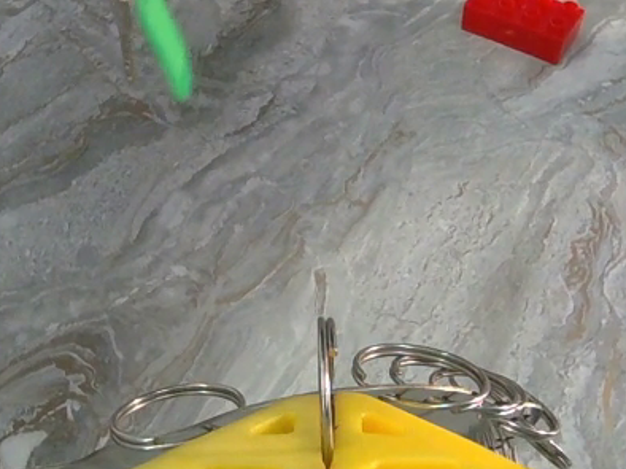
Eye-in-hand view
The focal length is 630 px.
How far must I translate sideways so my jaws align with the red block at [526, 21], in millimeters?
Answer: 119mm right
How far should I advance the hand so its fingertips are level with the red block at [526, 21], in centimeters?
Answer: About 30.4cm
